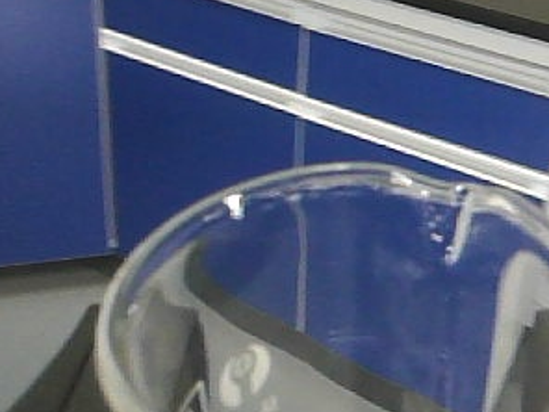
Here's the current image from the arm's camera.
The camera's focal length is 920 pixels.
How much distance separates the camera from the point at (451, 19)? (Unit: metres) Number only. 1.12
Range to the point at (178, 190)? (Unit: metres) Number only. 1.59
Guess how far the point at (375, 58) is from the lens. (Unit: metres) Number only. 1.24
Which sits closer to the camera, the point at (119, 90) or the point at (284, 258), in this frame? point at (284, 258)
